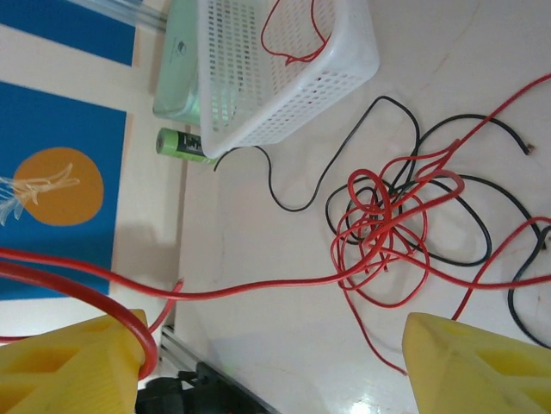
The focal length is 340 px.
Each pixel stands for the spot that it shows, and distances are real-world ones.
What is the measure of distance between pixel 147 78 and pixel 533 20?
2.486 feet

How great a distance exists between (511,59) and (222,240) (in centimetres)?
47.8

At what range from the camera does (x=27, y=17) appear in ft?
2.173

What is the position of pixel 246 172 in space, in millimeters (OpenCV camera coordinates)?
(-45, -58, 565)

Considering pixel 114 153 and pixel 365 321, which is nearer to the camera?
pixel 365 321

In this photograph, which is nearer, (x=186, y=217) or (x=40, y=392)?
(x=40, y=392)

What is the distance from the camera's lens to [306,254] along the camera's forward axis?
0.427 m

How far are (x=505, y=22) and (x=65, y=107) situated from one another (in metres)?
0.754

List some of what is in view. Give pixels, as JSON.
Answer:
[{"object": "knot", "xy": [392, 216]}, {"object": "loose red cable", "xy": [300, 59]}, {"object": "red strand", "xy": [129, 323]}]

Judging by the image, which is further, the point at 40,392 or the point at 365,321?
the point at 365,321

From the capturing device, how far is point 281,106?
0.330 metres

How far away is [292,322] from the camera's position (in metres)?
0.436

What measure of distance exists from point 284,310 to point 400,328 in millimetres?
174

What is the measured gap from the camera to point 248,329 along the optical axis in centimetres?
51.5

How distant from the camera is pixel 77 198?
0.704 metres

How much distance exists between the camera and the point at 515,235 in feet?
0.808

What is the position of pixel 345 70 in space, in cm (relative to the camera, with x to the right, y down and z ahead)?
(6.9, -13.2, 32.5)

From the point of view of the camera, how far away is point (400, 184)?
12.92 inches
